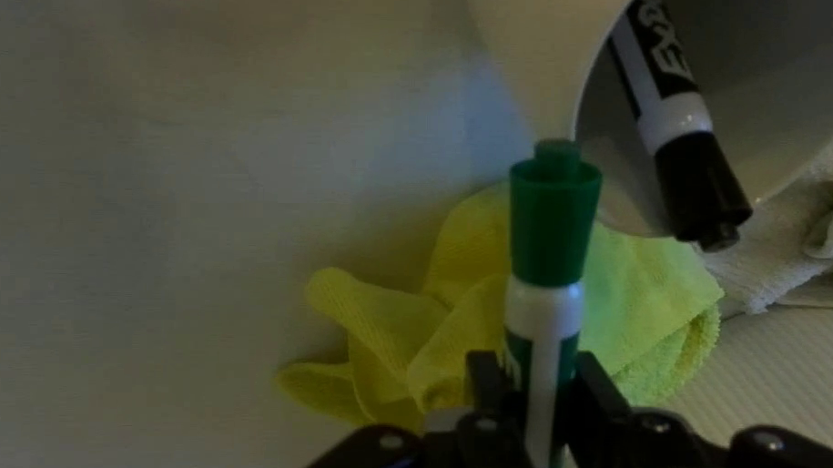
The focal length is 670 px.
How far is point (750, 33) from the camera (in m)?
0.184
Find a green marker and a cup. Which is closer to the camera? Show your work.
Green marker: pixel (553, 230), depth ≈ 12.9 cm
Cup: pixel (781, 70), depth ≈ 17.6 cm
Comparison: 12.9 < 17.6
Closer: green marker
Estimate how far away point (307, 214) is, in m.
0.269
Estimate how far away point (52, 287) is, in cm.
26.1
